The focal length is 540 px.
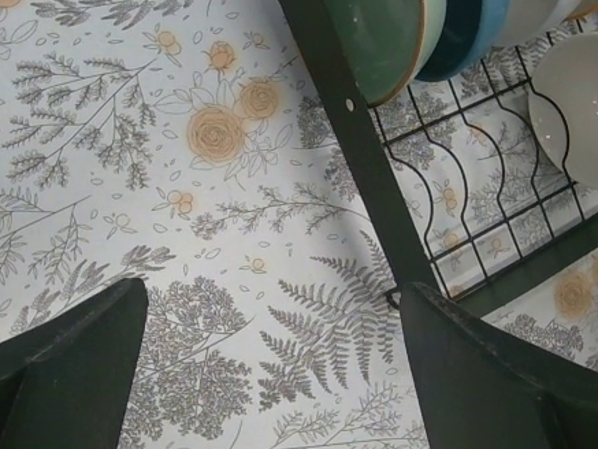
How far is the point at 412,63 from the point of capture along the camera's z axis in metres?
0.29

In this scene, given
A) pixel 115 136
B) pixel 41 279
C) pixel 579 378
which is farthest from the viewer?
pixel 115 136

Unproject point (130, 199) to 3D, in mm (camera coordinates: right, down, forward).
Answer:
(-109, -16, 342)

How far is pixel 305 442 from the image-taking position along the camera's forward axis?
37.1cm

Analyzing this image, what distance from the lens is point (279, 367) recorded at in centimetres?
36.8

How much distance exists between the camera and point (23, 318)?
31.6cm

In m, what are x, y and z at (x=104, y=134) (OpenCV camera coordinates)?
(-0.125, -0.057, 0.339)

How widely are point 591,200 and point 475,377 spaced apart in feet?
1.45

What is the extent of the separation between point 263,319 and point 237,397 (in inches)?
2.14

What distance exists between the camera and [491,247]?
43.4cm

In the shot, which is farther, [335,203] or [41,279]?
[335,203]

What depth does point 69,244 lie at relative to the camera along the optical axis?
1.075 ft

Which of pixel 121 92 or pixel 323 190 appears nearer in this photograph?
pixel 121 92

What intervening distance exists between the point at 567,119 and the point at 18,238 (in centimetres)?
41.1

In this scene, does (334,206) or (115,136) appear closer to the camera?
(115,136)

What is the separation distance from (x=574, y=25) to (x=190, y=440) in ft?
1.52

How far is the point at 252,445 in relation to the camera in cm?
35.8

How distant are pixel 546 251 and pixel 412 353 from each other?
0.32m

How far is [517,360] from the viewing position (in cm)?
9.0

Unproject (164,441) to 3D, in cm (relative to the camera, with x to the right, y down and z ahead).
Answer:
(-8.6, 13.9, 33.9)

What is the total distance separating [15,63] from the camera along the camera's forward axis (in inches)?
12.75

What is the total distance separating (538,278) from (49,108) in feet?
1.12

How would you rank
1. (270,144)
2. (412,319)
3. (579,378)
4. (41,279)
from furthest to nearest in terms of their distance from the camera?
(270,144) → (41,279) → (412,319) → (579,378)
